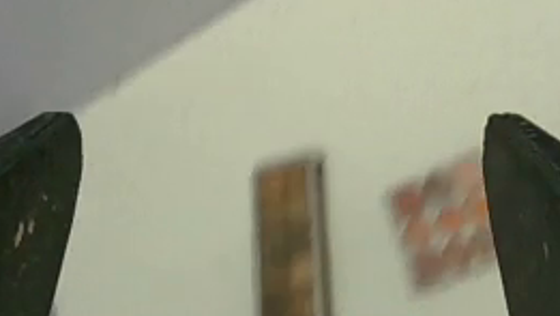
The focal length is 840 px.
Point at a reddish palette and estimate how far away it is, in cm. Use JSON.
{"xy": [440, 228], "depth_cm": 49.6}
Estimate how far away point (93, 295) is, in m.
0.623
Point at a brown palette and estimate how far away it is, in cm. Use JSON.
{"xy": [292, 256], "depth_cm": 53.6}
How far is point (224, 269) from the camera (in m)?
0.571
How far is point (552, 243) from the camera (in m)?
0.105
